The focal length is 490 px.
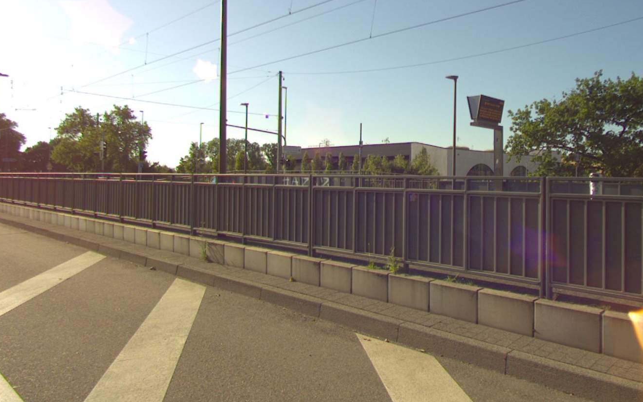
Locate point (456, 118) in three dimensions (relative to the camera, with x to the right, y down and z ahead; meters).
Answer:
(5.05, -2.99, 17.72)

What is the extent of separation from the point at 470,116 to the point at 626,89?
1879 cm

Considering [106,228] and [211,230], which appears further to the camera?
[106,228]

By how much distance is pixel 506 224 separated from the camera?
4.05 m

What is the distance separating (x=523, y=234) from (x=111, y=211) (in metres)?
8.76

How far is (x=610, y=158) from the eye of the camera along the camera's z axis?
28.3 meters

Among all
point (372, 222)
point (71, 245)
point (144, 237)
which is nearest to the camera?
point (372, 222)

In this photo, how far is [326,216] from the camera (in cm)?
567

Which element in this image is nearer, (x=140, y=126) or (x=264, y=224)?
(x=264, y=224)

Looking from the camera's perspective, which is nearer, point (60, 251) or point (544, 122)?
point (60, 251)

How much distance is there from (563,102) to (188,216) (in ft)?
91.9

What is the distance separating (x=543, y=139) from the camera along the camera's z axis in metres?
30.6

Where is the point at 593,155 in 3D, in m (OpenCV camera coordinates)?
(18.12, -2.93, 30.91)

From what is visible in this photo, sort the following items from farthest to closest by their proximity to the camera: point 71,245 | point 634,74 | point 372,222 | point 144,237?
point 634,74
point 71,245
point 144,237
point 372,222

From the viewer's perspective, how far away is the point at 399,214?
16.1 ft

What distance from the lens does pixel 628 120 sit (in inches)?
1060

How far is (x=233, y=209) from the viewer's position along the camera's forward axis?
7.15 meters

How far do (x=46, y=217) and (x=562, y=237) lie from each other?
12.9 meters

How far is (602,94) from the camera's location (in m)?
27.8

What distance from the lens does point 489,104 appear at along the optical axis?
15202mm

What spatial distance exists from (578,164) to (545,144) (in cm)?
605

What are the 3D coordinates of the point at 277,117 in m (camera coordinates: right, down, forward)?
(-4.36, -8.31, 49.59)

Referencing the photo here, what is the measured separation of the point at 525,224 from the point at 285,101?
151ft
